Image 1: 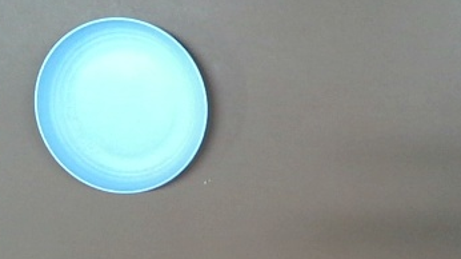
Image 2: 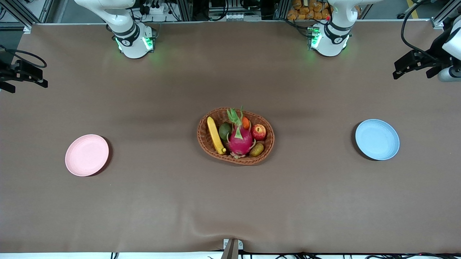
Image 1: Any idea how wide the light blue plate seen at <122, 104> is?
199 millimeters
